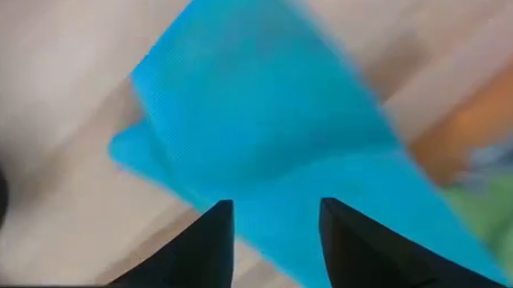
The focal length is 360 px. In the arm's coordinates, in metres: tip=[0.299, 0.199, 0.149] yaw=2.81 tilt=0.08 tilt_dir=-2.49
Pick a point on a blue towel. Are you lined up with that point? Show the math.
Blue towel: pixel (264, 133)
Spot straight below the gripper: (249, 126)
Gap right in the image ≈ 0.009 m
Gap up in the image ≈ -0.005 m
Image right, in the arm's axes = (cos(yaw), sin(yaw)) = (cos(2.81), sin(2.81)) = (-0.946, 0.326)
Image up, in the arm's axes = (-sin(yaw), cos(yaw)) = (-0.326, -0.946)
Move = gap right * image right + gap up * image up = 0.009 * (-0.946, 0.326) + (-0.005) * (-0.326, -0.946) = (-0.007, 0.008) m
New position = tip + move = (0.299, 0.199) + (-0.007, 0.008) = (0.292, 0.207) m
Length of the move = sqrt((-0.007)^2 + 0.008^2) = 0.011 m
Lined up (within 0.02 m)? 0.011 < 0.02, so yes
